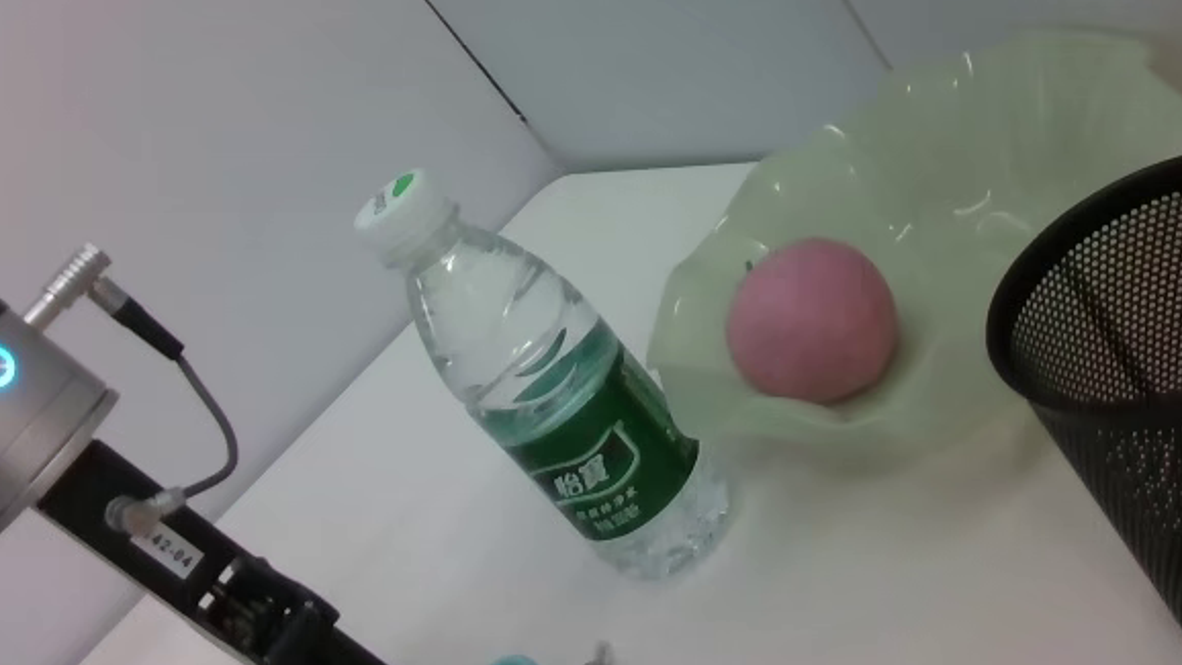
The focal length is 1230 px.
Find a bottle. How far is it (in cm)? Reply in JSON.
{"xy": [522, 350], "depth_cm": 43.3}
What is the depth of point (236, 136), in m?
0.83
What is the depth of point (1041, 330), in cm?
30.5
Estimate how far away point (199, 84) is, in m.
0.81
